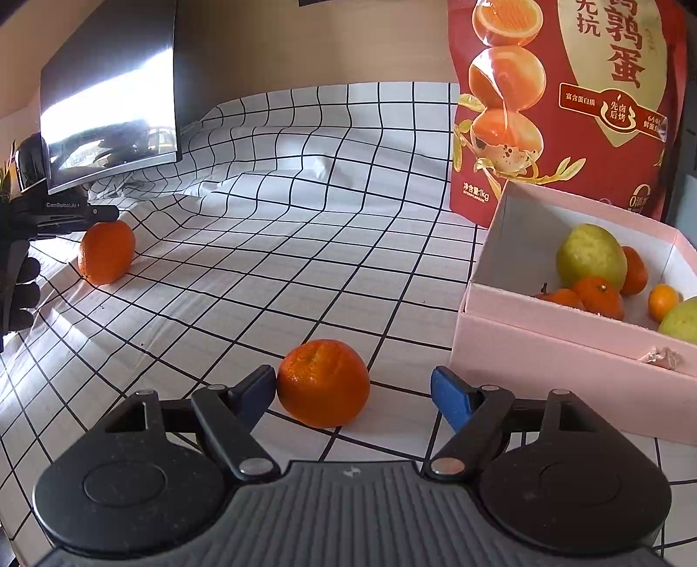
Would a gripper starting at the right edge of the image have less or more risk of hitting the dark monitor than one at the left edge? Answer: less
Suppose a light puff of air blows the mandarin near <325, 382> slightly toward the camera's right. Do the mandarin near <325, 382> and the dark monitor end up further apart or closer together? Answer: further apart
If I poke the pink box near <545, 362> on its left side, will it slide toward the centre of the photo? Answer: no
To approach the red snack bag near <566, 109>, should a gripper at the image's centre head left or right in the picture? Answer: right
